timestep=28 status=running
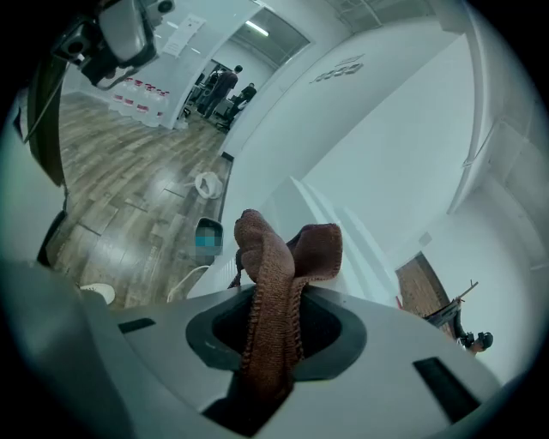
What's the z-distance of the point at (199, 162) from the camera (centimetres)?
145.5
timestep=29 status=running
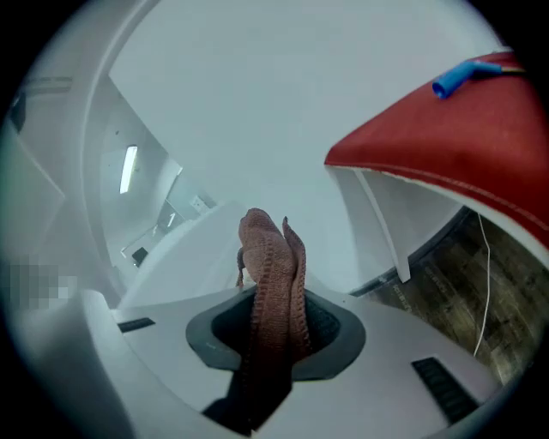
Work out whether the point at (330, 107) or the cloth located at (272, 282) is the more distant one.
point at (330, 107)
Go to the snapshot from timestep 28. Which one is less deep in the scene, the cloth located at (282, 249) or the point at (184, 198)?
cloth located at (282, 249)
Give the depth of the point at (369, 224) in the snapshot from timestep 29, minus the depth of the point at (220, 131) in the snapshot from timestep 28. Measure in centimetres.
-240.4
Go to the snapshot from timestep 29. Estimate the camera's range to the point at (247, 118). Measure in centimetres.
30.9
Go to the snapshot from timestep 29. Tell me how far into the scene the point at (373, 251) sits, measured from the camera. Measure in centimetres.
46.5
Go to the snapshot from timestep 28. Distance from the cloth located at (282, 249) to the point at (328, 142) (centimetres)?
39.8
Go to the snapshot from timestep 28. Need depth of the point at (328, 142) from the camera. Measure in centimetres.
34.9
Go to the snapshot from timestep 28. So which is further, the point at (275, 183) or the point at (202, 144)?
point at (202, 144)
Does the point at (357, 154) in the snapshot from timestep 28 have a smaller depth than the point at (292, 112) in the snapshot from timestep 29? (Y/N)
N.
